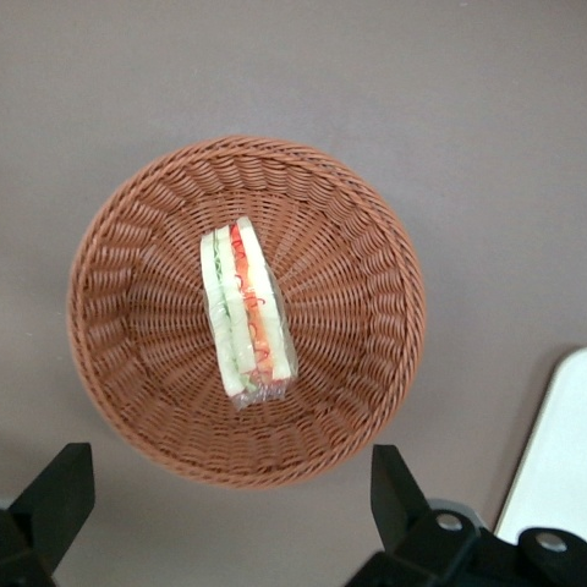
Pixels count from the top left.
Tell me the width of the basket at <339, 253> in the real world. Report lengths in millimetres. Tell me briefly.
About 289 mm, judging by the image.

